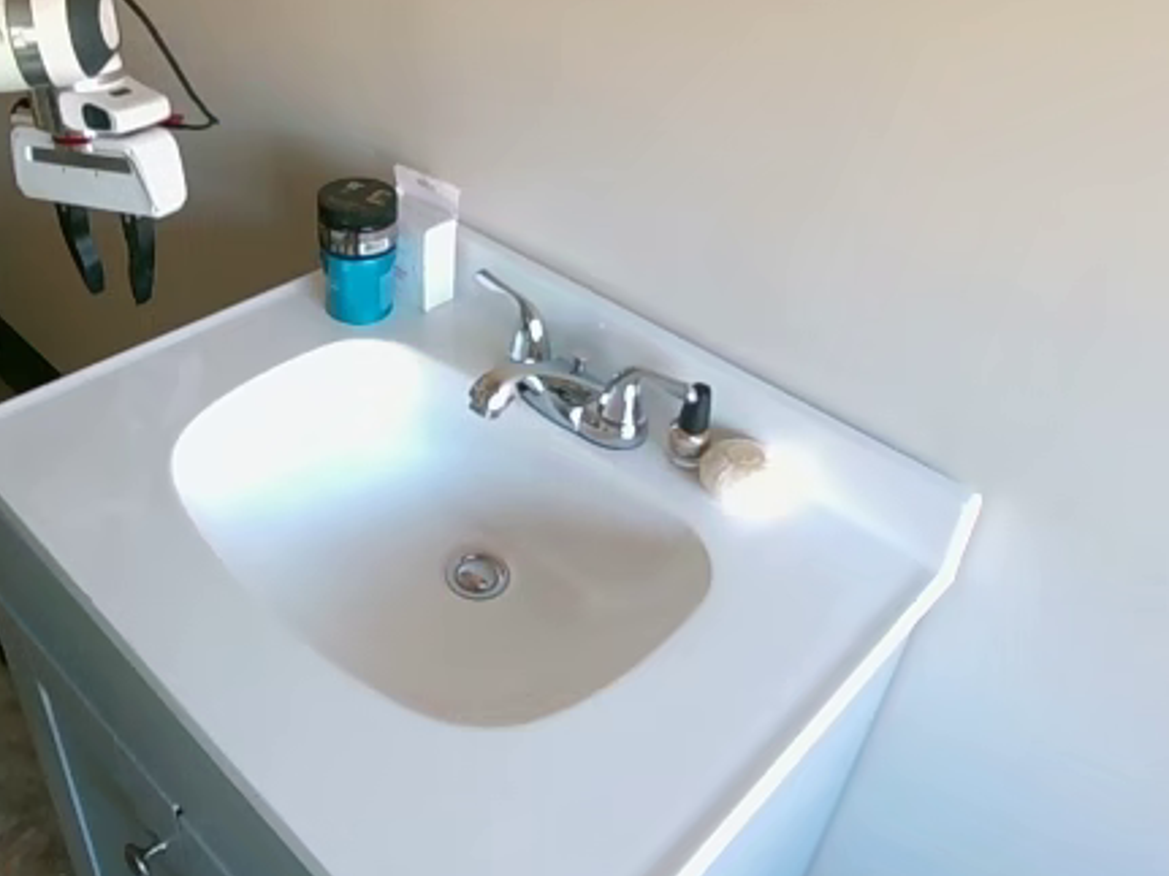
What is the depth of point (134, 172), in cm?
95.7
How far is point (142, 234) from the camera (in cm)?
101.9
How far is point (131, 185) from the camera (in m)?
0.97
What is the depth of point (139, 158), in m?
0.94
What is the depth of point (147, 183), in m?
0.95
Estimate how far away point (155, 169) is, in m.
0.95
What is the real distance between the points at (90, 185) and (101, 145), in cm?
6.0
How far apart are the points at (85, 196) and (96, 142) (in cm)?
7.4
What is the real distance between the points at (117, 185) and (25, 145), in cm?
12.5
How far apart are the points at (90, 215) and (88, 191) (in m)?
0.06
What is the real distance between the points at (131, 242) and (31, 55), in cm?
21.6
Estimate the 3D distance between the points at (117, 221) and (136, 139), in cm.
9.8
